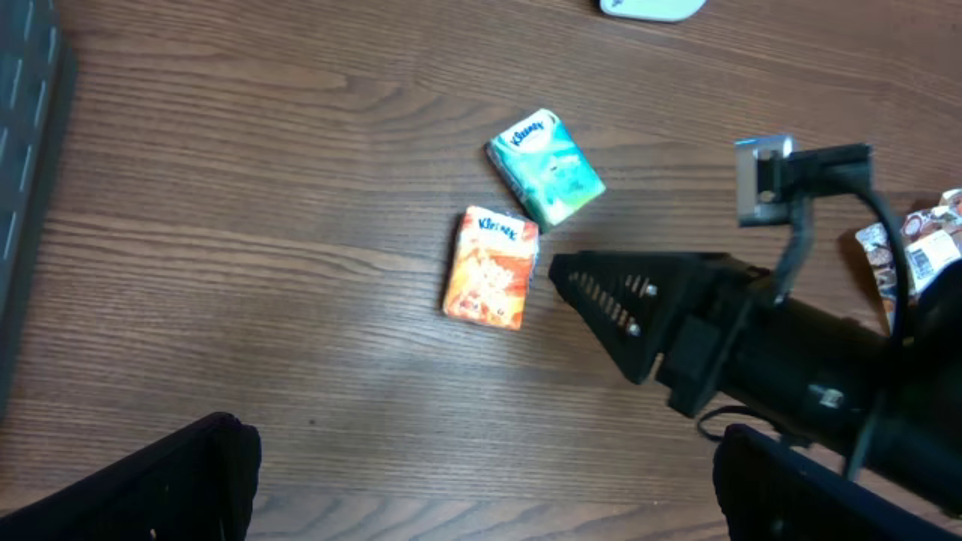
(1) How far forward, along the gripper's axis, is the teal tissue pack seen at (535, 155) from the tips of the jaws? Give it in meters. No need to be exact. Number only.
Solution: 0.27
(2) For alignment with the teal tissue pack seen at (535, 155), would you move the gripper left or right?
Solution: right
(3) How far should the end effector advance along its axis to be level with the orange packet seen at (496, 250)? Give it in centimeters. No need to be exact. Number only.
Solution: 22
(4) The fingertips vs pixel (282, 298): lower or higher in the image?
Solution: Lower
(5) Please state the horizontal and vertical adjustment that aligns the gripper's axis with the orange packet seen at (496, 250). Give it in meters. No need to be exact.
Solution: 0.01 to the right, then 0.06 down
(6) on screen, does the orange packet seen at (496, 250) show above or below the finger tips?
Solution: Above
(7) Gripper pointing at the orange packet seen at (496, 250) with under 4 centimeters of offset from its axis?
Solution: Nope
